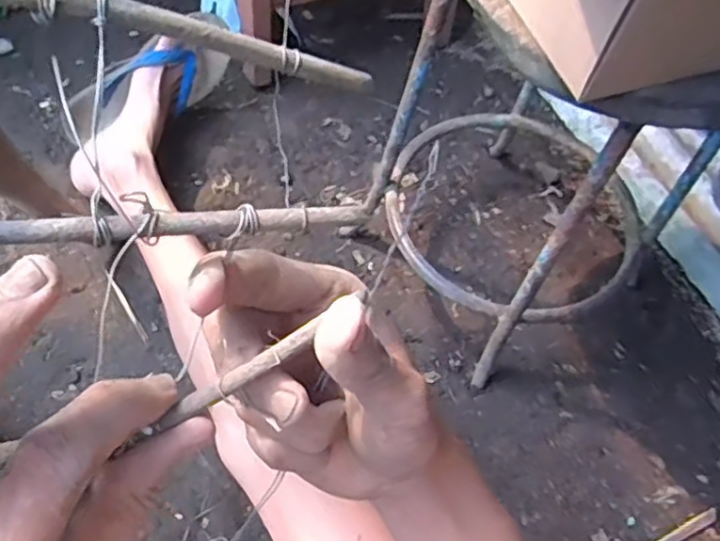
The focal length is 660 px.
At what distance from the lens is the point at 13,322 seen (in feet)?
0.445

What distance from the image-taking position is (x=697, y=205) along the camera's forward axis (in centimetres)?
96.9

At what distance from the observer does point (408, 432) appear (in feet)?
0.763

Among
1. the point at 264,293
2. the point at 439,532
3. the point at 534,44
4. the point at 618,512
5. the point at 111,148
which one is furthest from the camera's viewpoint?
the point at 111,148

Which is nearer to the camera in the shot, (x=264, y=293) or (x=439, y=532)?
(x=264, y=293)

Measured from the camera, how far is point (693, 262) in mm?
906

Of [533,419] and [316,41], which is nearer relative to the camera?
[533,419]

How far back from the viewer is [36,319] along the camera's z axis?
14.0cm

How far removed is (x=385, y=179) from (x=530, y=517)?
41.2cm

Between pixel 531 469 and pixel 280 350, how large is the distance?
622 millimetres

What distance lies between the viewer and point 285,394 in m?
0.202

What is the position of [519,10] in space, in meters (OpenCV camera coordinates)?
(0.107, -0.176, 0.506)

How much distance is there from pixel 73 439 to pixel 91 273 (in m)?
0.705

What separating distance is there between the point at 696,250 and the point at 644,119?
1.575ft

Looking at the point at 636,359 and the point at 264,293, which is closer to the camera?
the point at 264,293

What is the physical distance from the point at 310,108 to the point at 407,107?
1.094ft

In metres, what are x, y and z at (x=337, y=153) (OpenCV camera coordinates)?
(-0.037, -0.160, 0.979)

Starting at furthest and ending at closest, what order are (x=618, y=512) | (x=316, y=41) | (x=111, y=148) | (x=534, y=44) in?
(x=316, y=41)
(x=111, y=148)
(x=618, y=512)
(x=534, y=44)

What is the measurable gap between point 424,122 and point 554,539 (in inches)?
23.90

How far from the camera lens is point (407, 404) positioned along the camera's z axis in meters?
0.226

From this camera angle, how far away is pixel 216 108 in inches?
39.62

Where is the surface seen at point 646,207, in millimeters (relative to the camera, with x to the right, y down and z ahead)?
(383, -78, 964)

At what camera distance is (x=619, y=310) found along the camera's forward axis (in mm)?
857
